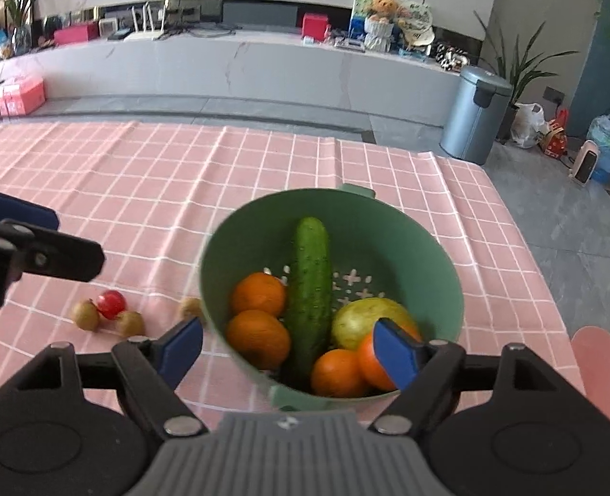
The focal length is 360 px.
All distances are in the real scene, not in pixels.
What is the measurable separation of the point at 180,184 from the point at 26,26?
2.114 metres

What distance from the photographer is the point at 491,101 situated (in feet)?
3.918

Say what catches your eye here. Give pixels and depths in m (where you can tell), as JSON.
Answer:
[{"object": "cucumber", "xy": [310, 284], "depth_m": 0.272}, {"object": "low white counter", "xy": [200, 64], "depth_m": 1.459}, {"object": "grey bin", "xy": [476, 111], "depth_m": 1.248}, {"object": "green colander", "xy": [395, 221], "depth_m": 0.304}, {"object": "yellow-green fruit", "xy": [362, 317], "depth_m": 0.243}, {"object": "pink stool", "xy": [605, 370]}]

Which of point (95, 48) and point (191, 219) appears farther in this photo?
point (95, 48)

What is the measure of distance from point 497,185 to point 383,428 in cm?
152.0

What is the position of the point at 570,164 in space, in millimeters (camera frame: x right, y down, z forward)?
(1563, -474, 1626)

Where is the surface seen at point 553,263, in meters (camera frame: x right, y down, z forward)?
(0.862, 0.061, 1.016)

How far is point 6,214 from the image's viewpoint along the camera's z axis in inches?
5.09

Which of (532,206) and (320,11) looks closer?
(532,206)

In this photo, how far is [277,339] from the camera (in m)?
0.235

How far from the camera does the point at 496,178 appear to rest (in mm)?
1361

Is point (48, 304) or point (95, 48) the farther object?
point (95, 48)

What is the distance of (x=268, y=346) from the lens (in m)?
0.230

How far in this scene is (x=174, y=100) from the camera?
5.040ft

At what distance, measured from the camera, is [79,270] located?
0.456 ft

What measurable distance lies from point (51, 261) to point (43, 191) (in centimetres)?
37.3

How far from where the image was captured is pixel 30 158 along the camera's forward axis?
17.30 inches

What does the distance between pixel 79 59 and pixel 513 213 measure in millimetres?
2140
